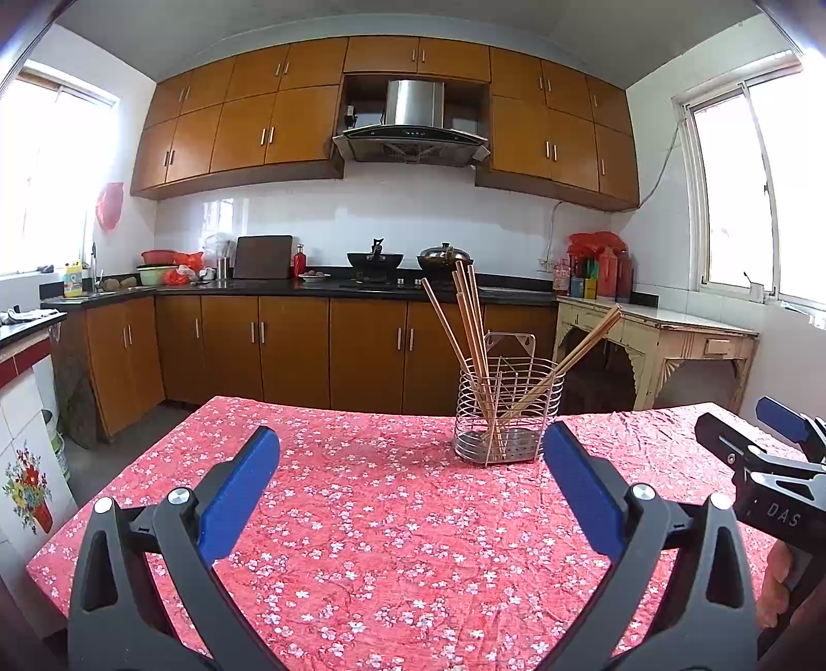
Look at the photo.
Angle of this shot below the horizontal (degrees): 12°
